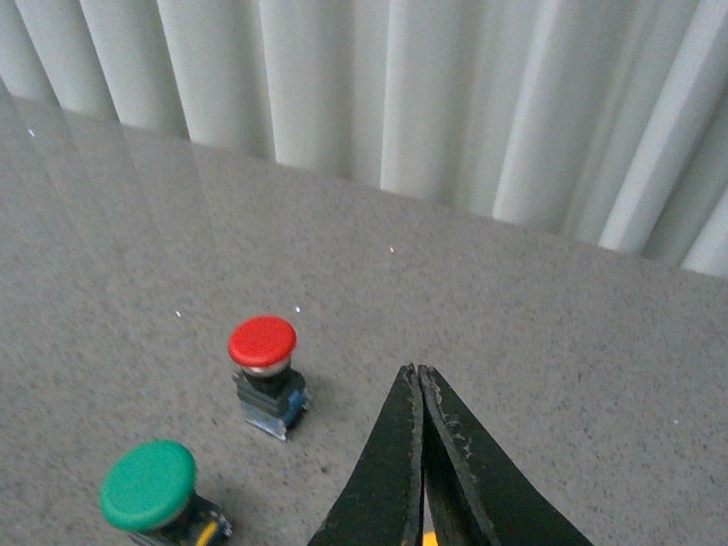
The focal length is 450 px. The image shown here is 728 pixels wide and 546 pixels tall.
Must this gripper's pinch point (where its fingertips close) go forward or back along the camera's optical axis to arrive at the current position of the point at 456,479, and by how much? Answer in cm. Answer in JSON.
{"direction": "back", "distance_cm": 3.3}

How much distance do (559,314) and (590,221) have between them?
173 millimetres

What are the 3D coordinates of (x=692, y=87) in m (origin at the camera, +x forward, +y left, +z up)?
(0.368, -0.269, 0.157)

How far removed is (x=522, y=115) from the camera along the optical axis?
443mm

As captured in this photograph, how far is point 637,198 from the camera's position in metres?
0.44

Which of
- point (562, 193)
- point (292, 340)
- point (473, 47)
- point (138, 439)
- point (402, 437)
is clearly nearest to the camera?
point (402, 437)

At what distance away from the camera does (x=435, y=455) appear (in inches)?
3.12

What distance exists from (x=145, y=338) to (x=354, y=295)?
0.17 metres

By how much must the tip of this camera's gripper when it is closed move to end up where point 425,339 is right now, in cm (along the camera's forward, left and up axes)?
(26.4, -4.2, -2.7)

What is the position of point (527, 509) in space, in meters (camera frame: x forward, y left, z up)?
(0.061, -0.022, -0.031)

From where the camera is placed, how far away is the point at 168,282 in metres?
0.41

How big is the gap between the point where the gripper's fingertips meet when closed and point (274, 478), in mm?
207

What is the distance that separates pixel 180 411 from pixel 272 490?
8.9 centimetres

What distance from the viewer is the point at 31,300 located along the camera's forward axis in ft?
1.28

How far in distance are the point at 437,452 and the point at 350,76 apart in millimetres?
555

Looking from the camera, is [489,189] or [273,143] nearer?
[489,189]

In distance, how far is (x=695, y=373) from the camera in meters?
0.34

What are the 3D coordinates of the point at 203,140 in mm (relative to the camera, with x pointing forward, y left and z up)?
(636, 228, 195)

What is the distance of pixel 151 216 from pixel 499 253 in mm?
378

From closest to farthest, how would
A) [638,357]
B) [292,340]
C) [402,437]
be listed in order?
[402,437] → [292,340] → [638,357]

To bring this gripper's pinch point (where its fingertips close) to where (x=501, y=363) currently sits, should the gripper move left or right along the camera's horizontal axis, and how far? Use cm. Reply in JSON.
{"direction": "right", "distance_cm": 9.7}

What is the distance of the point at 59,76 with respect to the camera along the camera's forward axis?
680mm

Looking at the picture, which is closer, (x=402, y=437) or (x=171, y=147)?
(x=402, y=437)

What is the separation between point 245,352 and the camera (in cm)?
24.7

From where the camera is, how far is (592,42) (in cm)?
40.2

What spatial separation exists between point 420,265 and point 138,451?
0.30 m
